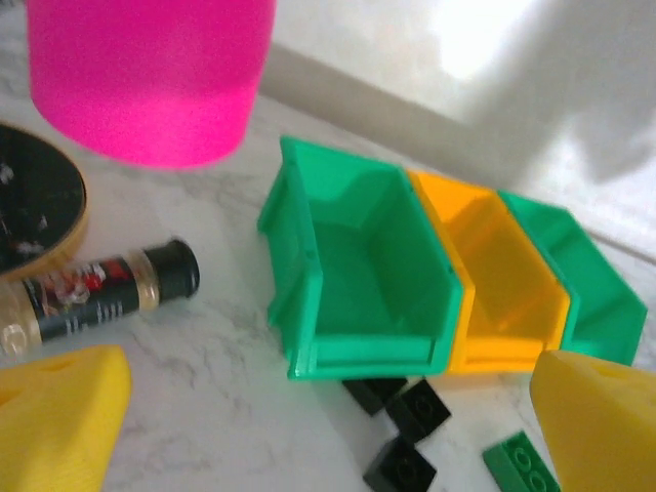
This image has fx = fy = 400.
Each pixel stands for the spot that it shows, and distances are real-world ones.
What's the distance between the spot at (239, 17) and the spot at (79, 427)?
12.2 cm.

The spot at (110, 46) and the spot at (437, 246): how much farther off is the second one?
19.0 cm.

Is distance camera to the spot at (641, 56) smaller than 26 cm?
No.

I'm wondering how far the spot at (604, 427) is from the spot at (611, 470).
0.7 cm.

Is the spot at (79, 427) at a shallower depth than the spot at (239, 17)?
Yes.

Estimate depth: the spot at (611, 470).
7.0 cm.

